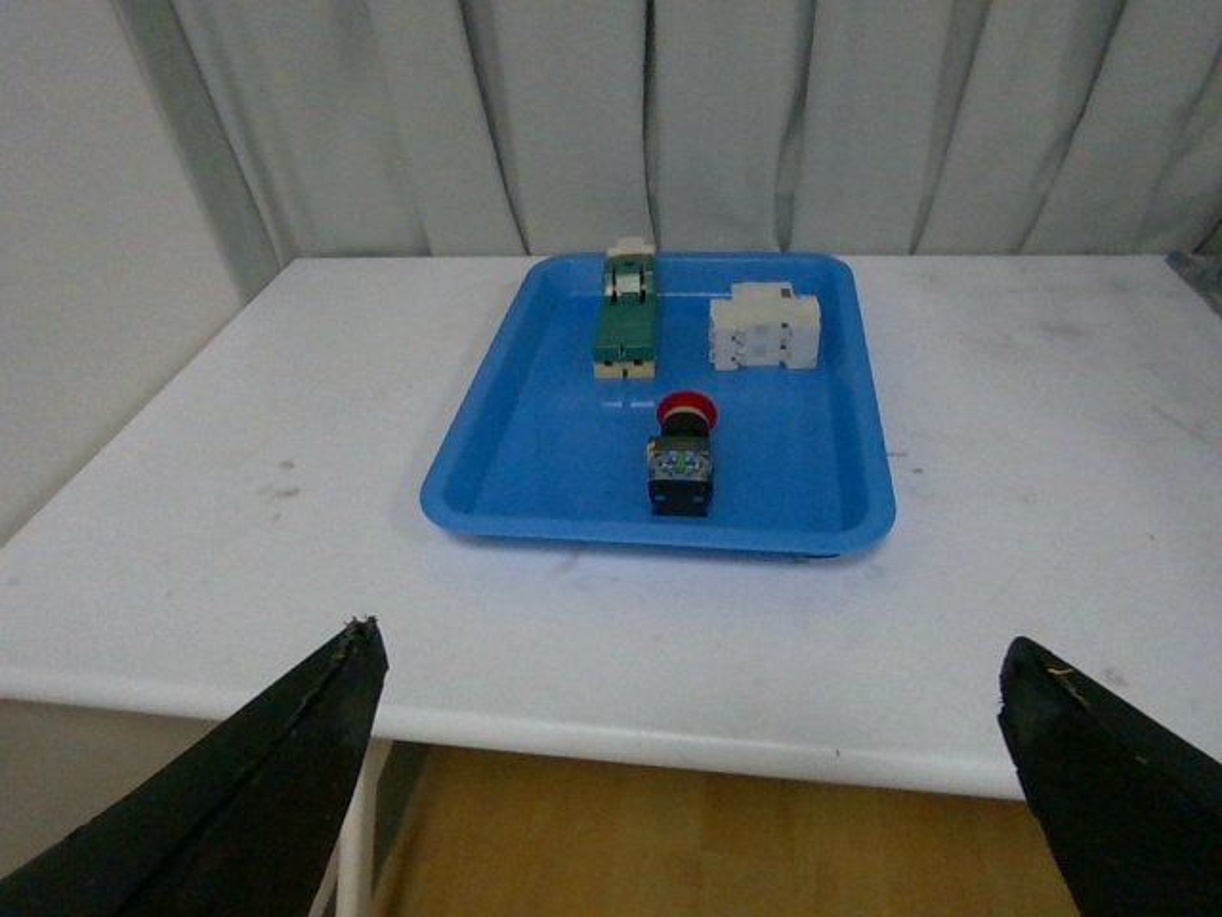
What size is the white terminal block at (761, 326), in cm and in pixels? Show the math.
Actual span ~ 7.7 cm
Edges: (711, 326), (820, 326)
Span in pixels = 820 - 711 = 109 px
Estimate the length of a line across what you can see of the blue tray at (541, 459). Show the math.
Actual span ~ 26.8 cm
Edges: (463, 405), (877, 405)
Span in pixels = 877 - 463 = 414 px
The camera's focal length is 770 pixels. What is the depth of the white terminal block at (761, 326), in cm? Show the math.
Distance = focal length * actual span / span in pixels = 770 * 7.7 / 109 = 54.4 cm
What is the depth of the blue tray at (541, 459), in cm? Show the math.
Distance = focal length * actual span / span in pixels = 770 * 26.8 / 414 = 49.8 cm
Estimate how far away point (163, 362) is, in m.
0.633
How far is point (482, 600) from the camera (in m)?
0.427
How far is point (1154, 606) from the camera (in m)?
0.388
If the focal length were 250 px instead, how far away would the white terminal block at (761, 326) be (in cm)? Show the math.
Distance = focal length * actual span / span in pixels = 250 * 7.7 / 109 = 17.7 cm
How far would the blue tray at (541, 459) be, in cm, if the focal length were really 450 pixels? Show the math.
Distance = focal length * actual span / span in pixels = 450 * 26.8 / 414 = 29.1 cm
